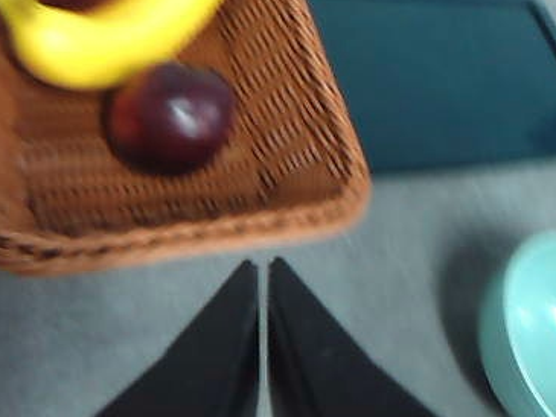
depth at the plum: 32.7 centimeters
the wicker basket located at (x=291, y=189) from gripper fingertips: 25.4 centimeters
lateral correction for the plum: 4.6 centimeters left
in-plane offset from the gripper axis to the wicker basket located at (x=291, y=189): 1.4 centimeters right, then 10.0 centimeters down
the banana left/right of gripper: Left
